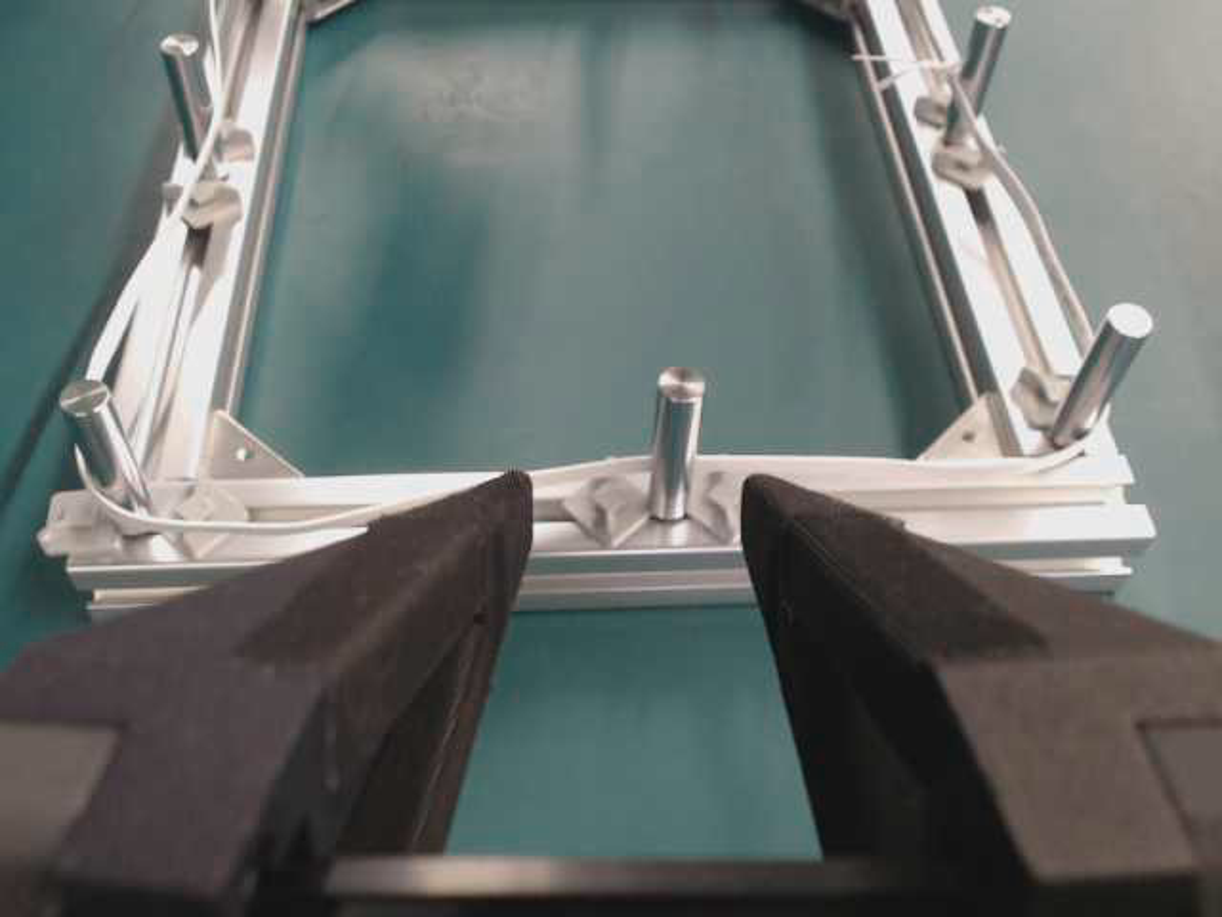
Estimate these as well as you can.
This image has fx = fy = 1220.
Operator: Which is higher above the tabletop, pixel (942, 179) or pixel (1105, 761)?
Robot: Pixel (1105, 761).
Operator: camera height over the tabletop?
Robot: 30.7 cm.
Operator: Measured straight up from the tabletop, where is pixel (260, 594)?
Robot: 23.8 cm.
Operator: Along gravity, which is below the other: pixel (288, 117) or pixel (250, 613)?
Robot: Pixel (288, 117).
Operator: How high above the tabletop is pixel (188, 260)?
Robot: 2.3 cm.
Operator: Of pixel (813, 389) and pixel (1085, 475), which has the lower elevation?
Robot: Pixel (813, 389).
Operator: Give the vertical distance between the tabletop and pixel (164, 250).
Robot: 3.2 cm.
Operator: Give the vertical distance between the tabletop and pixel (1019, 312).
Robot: 2.4 cm.
